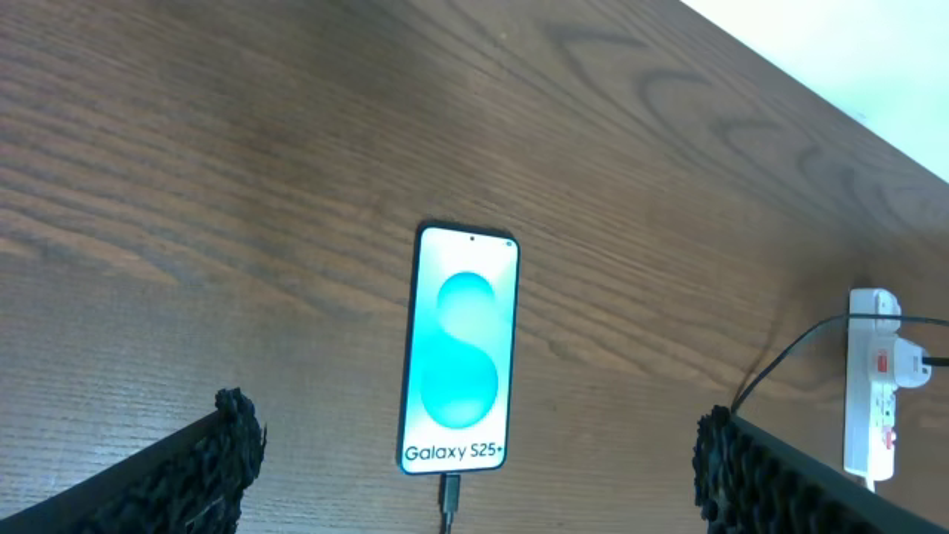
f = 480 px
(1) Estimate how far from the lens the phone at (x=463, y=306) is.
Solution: That's 318 mm.
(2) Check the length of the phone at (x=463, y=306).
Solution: I'd guess 158 mm.
